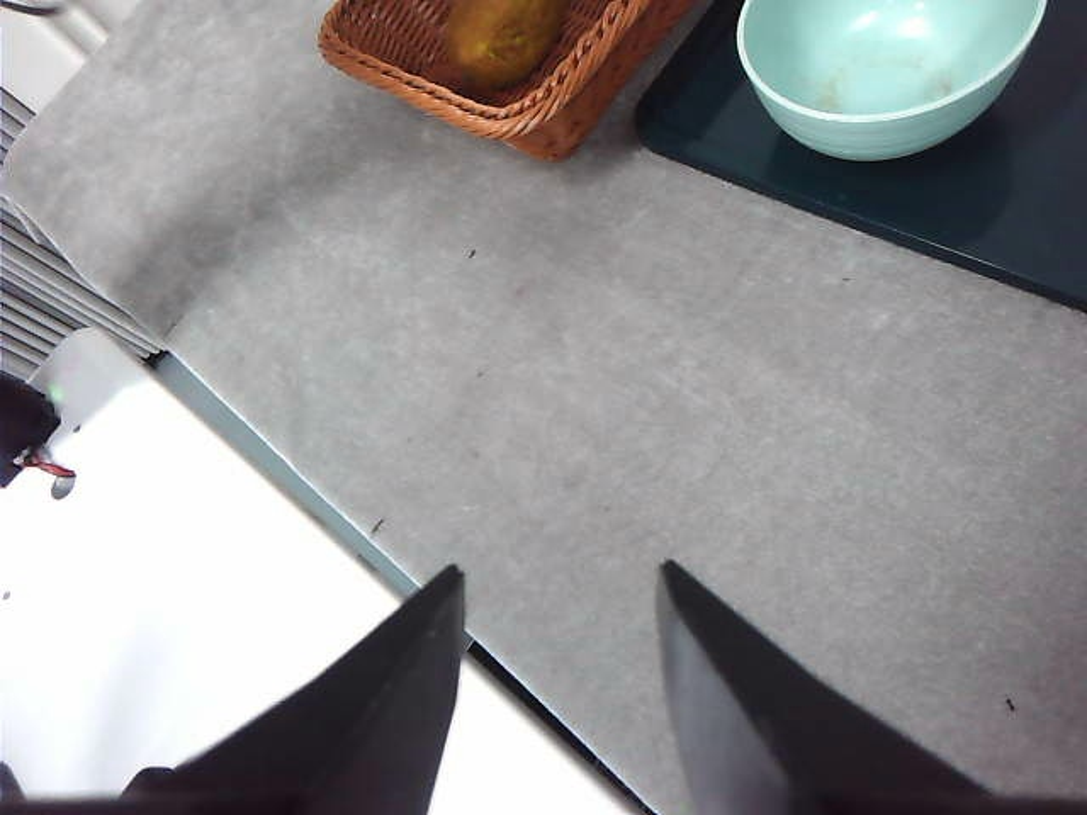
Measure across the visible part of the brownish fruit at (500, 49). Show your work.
Physical span ≈ 6.1 cm
Edges: (445, 49), (552, 49)
Apparent span = 552 − 445 = 107 px
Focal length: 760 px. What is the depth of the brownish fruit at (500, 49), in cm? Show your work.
Distance from the camera = focal length × physical span ÷ apparent span = 760 × 6.1 ÷ 107 = 43.3 cm
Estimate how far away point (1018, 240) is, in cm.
31.8
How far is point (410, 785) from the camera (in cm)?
9.4
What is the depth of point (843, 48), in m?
0.38
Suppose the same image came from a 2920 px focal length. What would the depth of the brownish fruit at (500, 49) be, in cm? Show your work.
Distance from the camera = focal length × physical span ÷ apparent span = 2920 × 6.1 ÷ 107 = 166.5 cm
